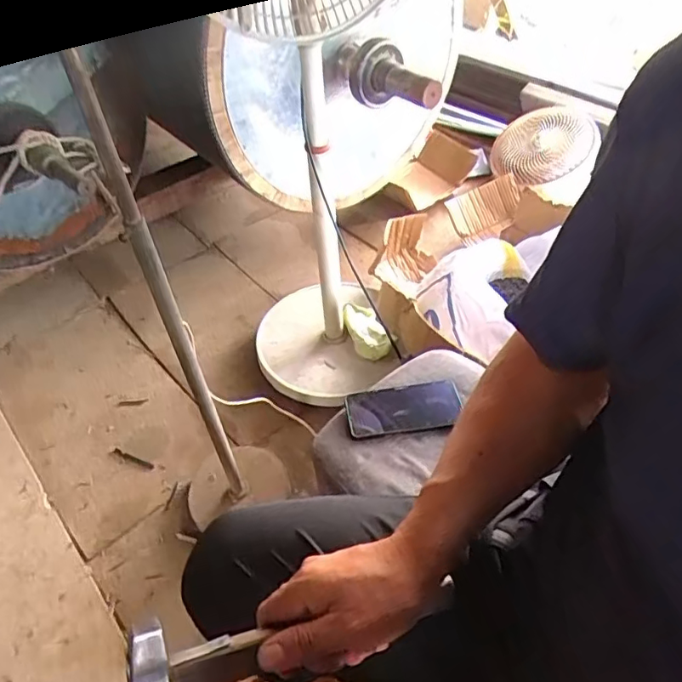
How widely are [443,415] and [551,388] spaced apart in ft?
1.157

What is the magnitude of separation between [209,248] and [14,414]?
0.609 metres

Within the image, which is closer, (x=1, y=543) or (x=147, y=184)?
(x=1, y=543)

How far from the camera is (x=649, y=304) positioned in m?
0.257

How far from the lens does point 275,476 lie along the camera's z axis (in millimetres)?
976

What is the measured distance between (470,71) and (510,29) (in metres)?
0.871

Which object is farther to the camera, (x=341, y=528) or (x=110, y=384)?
(x=110, y=384)

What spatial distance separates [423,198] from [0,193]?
1.067 meters

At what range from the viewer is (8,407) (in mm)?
1101

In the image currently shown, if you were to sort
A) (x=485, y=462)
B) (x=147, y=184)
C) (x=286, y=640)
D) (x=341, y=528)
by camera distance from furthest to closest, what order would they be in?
1. (x=147, y=184)
2. (x=341, y=528)
3. (x=485, y=462)
4. (x=286, y=640)

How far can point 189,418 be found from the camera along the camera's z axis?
1.079 m

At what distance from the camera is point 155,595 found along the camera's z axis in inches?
33.88

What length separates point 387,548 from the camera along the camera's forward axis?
399 millimetres

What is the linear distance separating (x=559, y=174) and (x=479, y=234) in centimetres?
29.3

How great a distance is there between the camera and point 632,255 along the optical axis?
10.22 inches

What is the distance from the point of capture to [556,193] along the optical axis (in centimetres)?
144.7

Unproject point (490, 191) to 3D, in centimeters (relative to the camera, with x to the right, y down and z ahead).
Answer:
(37.3, -37.3, 138.1)

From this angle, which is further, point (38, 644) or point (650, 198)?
point (38, 644)

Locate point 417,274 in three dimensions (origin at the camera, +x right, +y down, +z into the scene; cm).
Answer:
(18.4, -16.0, 132.4)

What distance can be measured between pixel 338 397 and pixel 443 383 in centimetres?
31.2

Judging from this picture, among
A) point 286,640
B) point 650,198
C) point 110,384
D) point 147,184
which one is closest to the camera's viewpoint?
point 650,198

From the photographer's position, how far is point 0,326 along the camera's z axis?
124.9 centimetres

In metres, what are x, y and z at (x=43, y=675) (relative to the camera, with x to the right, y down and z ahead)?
(-0.424, 0.477, 0.789)
